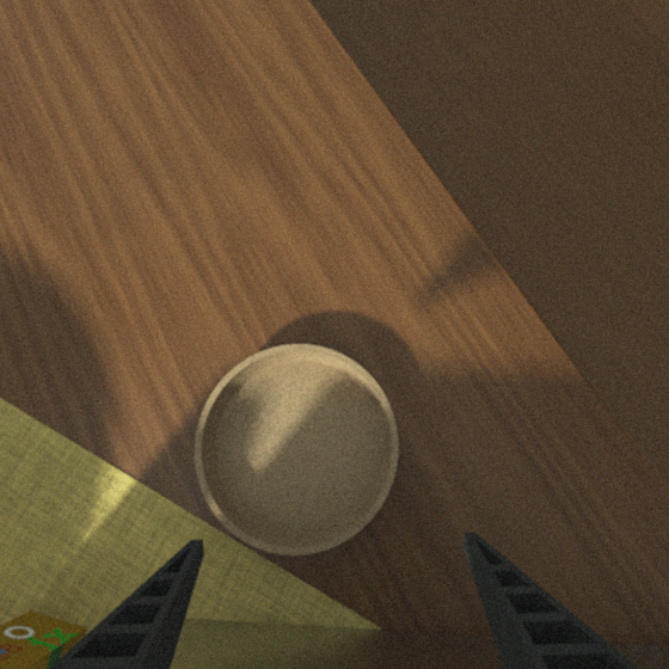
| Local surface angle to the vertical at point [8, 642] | 0 degrees |
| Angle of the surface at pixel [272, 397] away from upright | 90 degrees |
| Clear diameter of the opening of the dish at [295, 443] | 3.1 inches |
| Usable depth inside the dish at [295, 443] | 0.5 inches |
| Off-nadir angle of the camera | 15 degrees |
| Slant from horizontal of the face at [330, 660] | 90 degrees |
